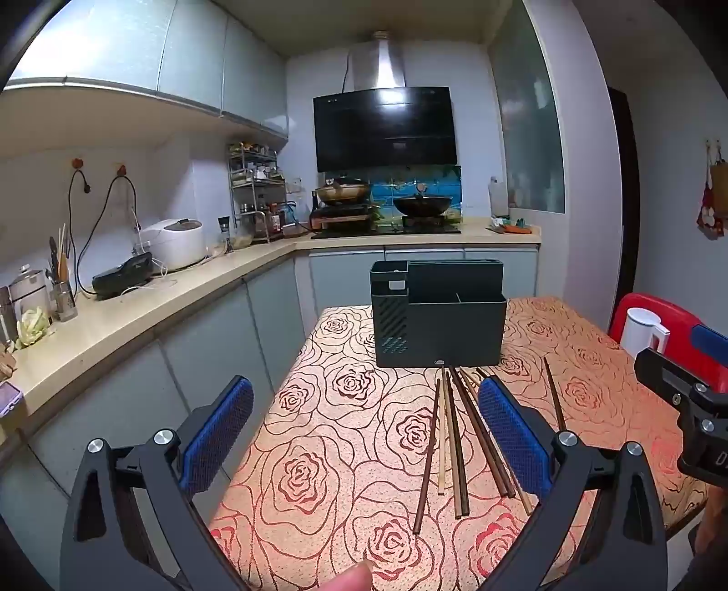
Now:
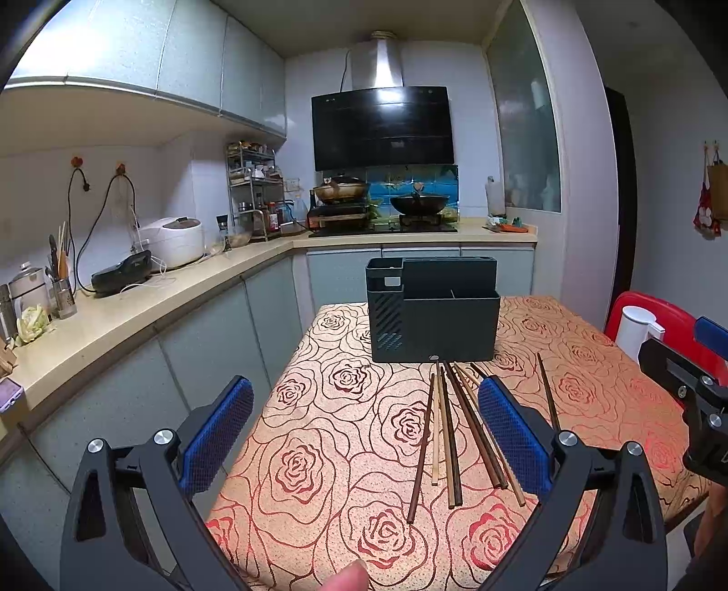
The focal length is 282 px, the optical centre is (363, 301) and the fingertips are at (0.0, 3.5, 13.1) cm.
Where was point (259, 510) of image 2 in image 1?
[261, 520]
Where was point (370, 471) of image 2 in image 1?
[374, 480]
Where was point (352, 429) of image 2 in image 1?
[357, 436]
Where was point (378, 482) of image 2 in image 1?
[383, 492]
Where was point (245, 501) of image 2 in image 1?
[247, 510]
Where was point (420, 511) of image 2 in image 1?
[426, 521]
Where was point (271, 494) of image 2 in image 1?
[274, 504]
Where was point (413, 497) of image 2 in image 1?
[419, 506]
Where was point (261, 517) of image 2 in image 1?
[263, 527]
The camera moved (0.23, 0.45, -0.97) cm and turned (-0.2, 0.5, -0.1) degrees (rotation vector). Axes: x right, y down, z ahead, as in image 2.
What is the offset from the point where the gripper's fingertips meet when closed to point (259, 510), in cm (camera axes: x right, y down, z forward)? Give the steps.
Same point in image 1: (261, 520)
Lens distortion: too large to triangulate
Depth by eye ≈ 20.8 cm
Right of the camera ≈ -10.3 cm
Down from the camera ≈ 20.7 cm
From the fingertips = (right, down, depth) - fingertips = (-10.3, 20.7, 20.8) - (0.0, 3.5, 13.1) = (-10.3, 17.2, 7.7) cm
Between the fingers? no
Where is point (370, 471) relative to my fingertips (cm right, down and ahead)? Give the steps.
Same point in image 1: (374, 480)
Lens distortion: too large to triangulate
Depth by eye ≈ 26.0 cm
Right of the camera ≈ 0.7 cm
Down from the camera ≈ 18.0 cm
From the fingertips = (right, down, depth) - fingertips = (0.7, 18.0, 26.0) - (0.0, 3.5, 13.1) = (0.7, 14.5, 12.9) cm
Between the fingers? no
